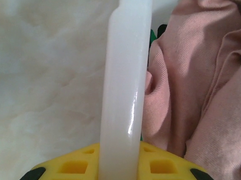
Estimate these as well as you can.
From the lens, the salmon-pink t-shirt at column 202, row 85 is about twelve centimetres away.
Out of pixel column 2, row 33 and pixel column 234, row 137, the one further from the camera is pixel column 2, row 33.
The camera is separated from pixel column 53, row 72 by sixteen centimetres.
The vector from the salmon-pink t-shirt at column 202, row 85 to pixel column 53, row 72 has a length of thirteen centimetres.
